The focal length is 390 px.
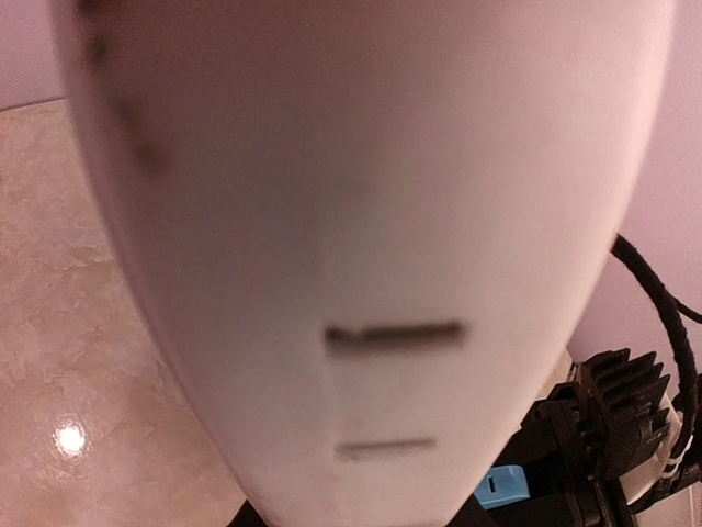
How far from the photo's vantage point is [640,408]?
0.309 feet

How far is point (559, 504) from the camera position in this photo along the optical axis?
127 mm

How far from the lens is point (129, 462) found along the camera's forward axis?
8.93 inches

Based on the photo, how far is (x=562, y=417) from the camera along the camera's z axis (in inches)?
6.14

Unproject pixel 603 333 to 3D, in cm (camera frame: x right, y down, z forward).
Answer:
(54.0, 14.7, 70.3)

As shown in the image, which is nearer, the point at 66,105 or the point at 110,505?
the point at 110,505

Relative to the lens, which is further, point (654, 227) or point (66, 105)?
point (654, 227)

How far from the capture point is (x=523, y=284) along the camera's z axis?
4.1cm

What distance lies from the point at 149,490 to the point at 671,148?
0.88 metres

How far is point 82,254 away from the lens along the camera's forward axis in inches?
10.83

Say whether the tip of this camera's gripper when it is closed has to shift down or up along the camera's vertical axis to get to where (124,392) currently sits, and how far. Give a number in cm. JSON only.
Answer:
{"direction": "down", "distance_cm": 4.7}

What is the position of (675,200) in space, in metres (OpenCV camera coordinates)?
(0.603, -0.119, 0.540)

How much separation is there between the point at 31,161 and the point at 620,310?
3.166 feet

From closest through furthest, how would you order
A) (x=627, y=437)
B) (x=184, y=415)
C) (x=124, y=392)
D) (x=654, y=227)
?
(x=627, y=437) → (x=124, y=392) → (x=184, y=415) → (x=654, y=227)

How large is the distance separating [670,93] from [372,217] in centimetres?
79.0

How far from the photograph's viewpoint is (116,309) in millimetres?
275

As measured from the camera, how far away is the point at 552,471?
0.472 feet

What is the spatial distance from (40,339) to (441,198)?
31.5cm

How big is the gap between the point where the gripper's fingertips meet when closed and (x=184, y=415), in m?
0.23

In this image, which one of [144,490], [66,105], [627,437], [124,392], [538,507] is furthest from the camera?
[66,105]

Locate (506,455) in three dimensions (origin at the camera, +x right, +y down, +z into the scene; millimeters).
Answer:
(72, 89, 156)

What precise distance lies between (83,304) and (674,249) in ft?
2.91

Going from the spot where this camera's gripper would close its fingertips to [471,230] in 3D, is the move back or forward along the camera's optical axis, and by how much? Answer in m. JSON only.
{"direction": "back", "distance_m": 0.056}

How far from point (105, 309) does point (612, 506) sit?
1.166 feet

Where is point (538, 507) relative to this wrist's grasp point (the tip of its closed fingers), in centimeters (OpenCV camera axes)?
(7.8, 5.3, 3.5)

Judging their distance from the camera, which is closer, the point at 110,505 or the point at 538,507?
the point at 538,507

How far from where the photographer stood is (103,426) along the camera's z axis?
0.746 ft
